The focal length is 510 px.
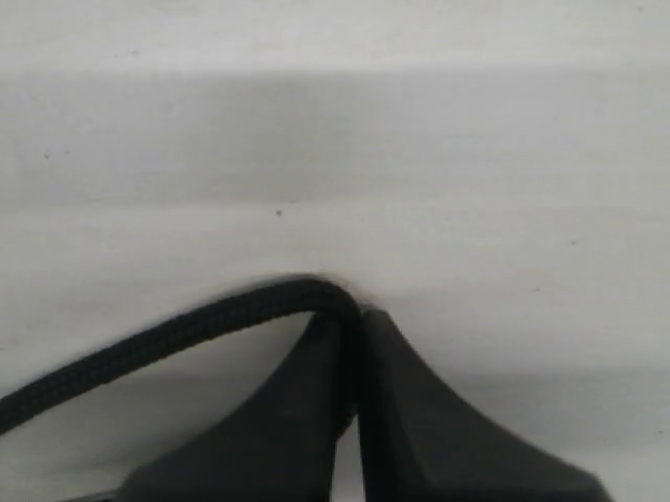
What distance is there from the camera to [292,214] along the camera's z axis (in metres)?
0.11

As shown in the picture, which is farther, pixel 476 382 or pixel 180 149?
pixel 476 382

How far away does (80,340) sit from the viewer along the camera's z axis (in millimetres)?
116

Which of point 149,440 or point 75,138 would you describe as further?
point 149,440

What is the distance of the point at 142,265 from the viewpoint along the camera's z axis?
0.11 meters

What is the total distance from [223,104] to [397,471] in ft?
0.25

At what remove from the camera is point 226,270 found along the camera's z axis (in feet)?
0.38

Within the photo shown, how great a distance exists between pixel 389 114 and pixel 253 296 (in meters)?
0.05

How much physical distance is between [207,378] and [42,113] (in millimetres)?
67

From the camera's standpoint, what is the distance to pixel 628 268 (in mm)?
125

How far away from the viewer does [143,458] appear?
0.13m

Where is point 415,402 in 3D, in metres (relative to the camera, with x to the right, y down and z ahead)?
(0.012, 0.026, 0.077)

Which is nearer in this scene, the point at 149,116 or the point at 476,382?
the point at 149,116

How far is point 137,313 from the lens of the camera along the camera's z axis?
0.12 metres

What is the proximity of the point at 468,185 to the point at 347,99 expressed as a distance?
0.109ft

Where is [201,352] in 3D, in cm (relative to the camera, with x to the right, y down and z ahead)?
(-3.1, 2.8, 12.0)

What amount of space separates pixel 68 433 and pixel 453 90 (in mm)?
118

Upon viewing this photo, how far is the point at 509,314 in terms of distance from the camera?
0.12 metres

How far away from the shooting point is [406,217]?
116 mm

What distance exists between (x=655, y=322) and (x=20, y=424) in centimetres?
15.3

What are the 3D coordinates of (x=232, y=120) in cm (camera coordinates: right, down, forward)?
(-2.1, -2.3, 10.8)
